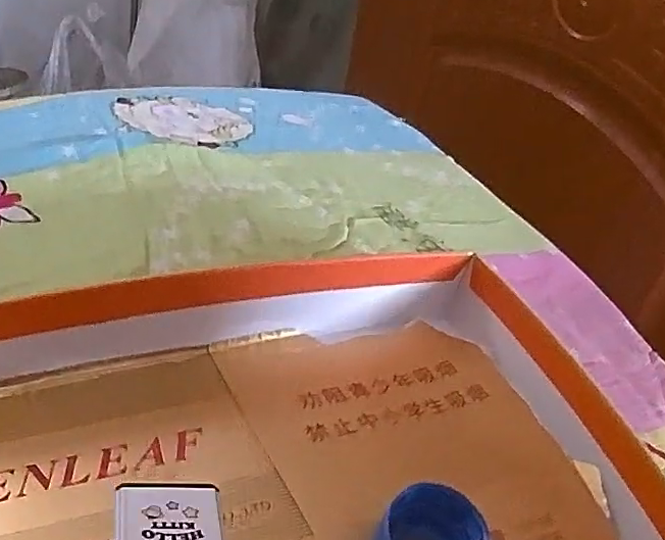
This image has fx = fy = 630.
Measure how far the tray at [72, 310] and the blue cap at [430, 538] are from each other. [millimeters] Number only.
125

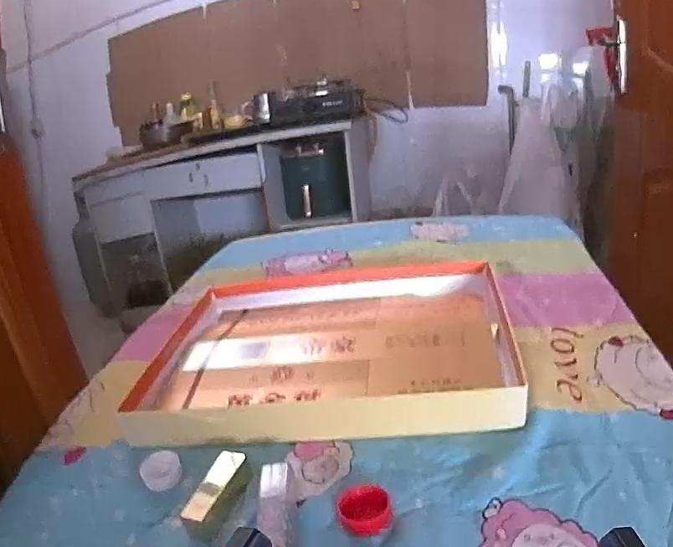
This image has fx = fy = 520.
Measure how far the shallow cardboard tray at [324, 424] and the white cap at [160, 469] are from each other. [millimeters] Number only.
119

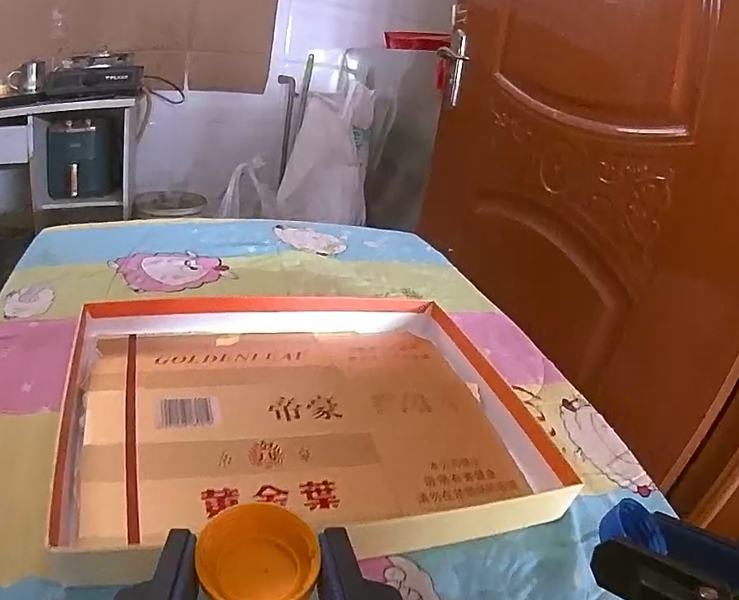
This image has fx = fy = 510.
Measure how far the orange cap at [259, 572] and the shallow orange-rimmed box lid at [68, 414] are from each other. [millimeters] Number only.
210

